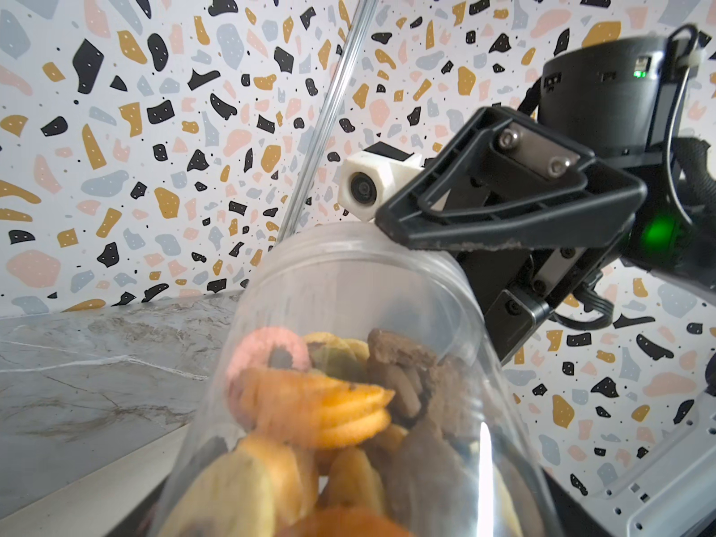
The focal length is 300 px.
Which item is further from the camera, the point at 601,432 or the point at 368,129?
the point at 368,129

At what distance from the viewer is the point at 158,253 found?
0.590 m

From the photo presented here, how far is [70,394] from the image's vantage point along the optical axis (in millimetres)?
360

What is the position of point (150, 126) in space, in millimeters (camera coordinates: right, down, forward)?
(-331, -212, 493)

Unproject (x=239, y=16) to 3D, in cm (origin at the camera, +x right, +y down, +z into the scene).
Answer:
(-20.3, -40.5, 53.5)

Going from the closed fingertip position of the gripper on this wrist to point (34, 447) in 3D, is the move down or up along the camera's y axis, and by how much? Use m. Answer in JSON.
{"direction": "down", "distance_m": 0.114}

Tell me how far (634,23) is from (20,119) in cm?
97.2

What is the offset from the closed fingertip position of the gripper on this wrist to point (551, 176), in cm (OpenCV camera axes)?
(7.0, -8.5, 1.7)

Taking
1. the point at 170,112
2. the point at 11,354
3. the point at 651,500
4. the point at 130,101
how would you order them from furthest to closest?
the point at 170,112 → the point at 130,101 → the point at 11,354 → the point at 651,500

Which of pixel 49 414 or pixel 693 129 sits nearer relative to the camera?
pixel 49 414

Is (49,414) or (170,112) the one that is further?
(170,112)

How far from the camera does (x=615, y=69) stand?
14.7 centimetres

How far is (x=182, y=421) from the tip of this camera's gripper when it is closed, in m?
0.405

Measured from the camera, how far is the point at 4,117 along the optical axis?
36.5cm

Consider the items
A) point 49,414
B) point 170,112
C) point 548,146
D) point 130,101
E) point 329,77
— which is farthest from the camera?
point 329,77

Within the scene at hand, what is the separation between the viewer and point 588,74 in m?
0.154

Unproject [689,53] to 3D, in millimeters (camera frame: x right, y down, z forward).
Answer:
(157, -95, 145)

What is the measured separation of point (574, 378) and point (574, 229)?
0.668 meters

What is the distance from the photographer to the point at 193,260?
0.666 metres

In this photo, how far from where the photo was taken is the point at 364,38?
76.5 cm

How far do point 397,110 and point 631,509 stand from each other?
0.760 meters

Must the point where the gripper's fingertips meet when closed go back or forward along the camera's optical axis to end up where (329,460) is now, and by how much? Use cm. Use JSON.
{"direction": "back", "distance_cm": 4.1}

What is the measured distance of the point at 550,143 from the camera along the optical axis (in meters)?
0.111

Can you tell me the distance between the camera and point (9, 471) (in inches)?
10.78

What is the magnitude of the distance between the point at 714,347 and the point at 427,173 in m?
0.749

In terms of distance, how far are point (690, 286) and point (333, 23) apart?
790 mm

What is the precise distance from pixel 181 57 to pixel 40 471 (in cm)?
53.5
